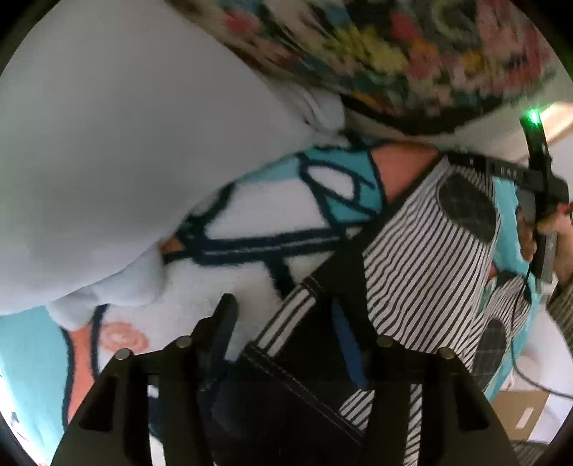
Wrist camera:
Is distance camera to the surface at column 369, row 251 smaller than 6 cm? No.
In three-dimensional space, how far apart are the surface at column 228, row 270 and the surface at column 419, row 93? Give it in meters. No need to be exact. Roughly 0.14 m.
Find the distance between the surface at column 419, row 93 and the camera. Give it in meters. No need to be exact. 0.07 m from the camera.
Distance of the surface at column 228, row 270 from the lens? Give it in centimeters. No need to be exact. I'd estimate 12 cm.
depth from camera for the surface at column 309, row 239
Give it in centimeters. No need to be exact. Close to 14 cm.
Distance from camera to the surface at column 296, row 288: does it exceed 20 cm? No.
